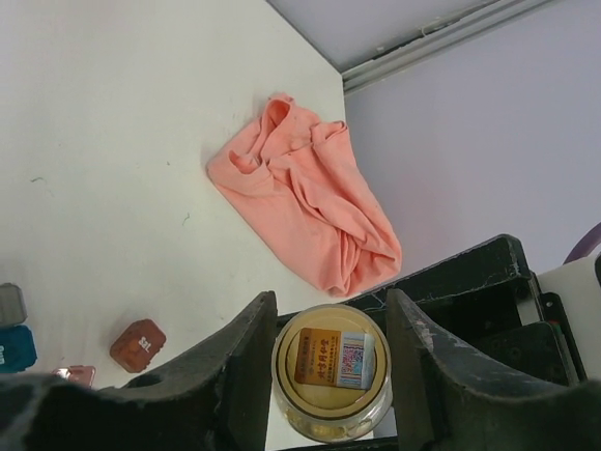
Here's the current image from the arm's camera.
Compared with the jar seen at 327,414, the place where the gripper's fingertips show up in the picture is higher.
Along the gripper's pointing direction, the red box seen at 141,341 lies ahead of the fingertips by 2.8 inches.
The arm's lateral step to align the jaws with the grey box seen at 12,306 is 8.2 inches to the left.
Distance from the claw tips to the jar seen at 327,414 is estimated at 1.6 inches.
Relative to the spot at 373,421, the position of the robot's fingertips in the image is higher.
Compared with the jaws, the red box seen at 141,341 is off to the left.
